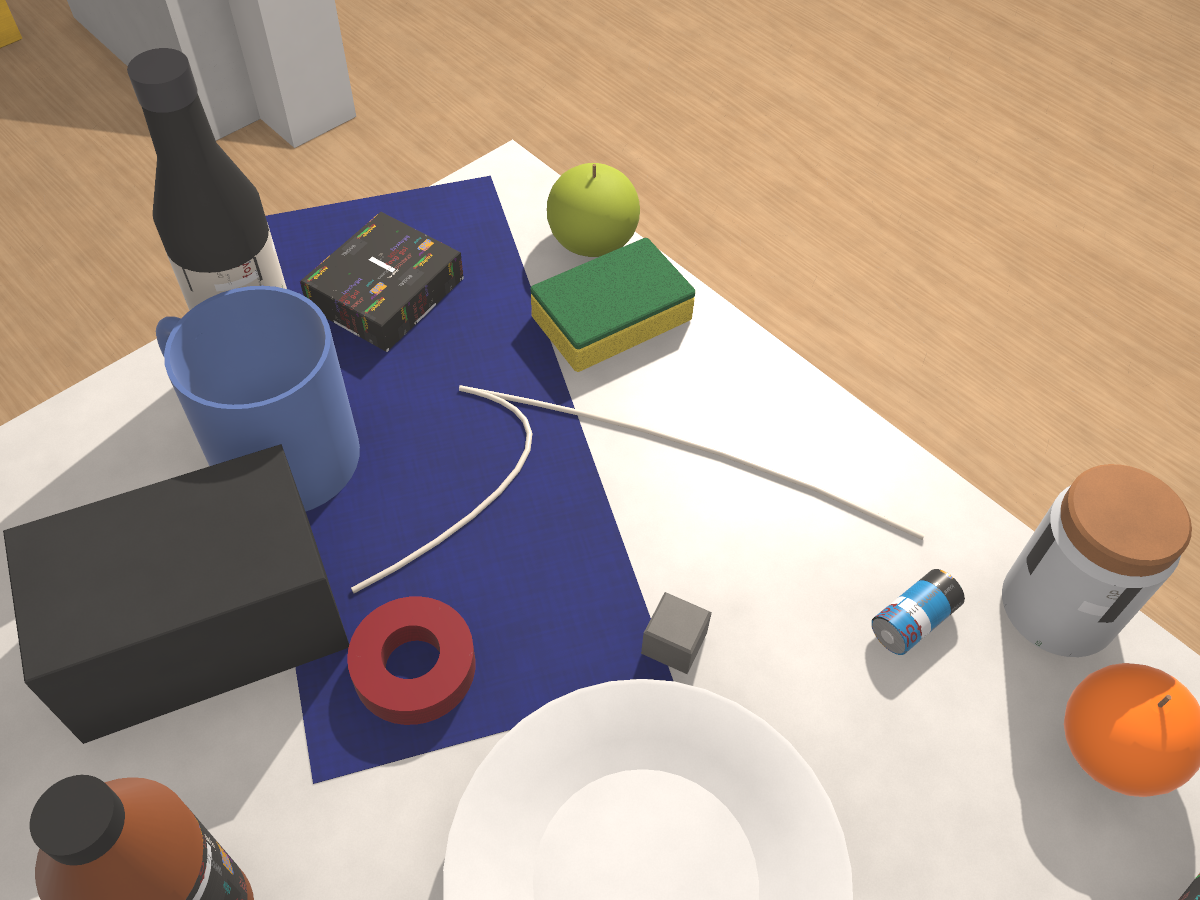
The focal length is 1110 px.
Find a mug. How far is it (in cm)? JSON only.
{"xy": [259, 365], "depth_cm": 69.2}
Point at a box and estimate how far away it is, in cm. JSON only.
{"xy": [383, 280], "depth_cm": 75.7}
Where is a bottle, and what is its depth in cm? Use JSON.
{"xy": [127, 845], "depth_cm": 42.8}
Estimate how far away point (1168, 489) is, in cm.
57.5
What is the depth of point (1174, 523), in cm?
56.2
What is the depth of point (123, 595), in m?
0.55
